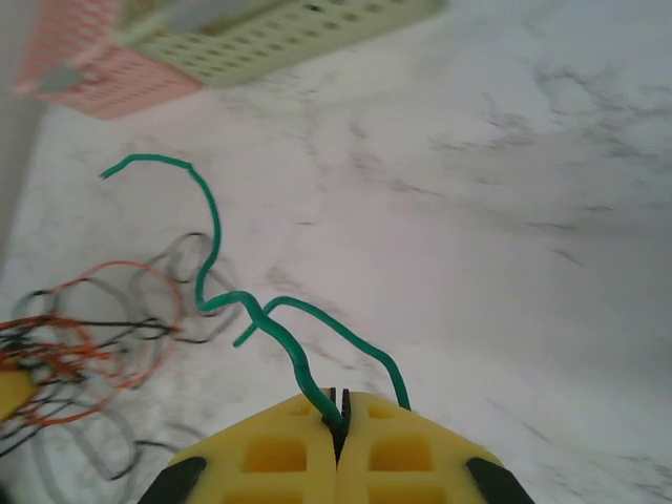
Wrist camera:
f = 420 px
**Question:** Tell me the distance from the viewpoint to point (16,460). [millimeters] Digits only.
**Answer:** 429

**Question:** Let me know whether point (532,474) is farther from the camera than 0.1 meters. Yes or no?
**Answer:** yes

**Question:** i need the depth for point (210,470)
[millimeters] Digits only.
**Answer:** 61

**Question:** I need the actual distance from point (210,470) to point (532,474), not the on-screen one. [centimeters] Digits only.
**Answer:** 14.3

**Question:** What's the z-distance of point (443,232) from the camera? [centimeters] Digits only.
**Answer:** 19.8

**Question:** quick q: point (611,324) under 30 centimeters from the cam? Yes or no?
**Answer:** yes

